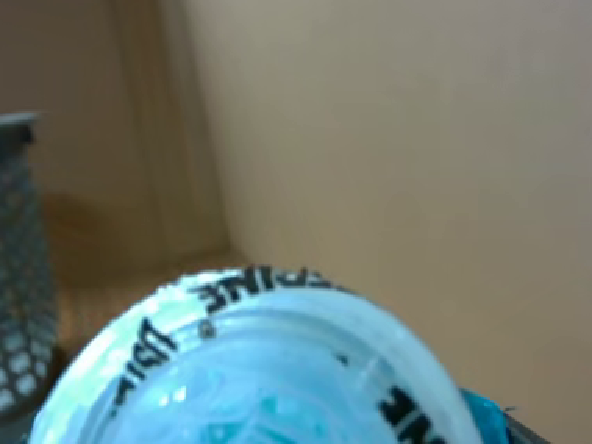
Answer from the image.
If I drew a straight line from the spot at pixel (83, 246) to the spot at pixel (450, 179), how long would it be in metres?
roughly 0.678 m
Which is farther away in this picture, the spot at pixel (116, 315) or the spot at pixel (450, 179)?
the spot at pixel (116, 315)
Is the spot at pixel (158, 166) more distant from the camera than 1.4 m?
no
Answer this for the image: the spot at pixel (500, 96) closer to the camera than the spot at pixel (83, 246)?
yes
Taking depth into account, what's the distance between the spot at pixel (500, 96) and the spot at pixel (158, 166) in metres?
roughly 0.669 m
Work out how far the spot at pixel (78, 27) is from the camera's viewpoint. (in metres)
roughly 0.763 m
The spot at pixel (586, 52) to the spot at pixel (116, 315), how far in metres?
roughly 0.614 m
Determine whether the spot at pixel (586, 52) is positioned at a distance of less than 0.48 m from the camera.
yes
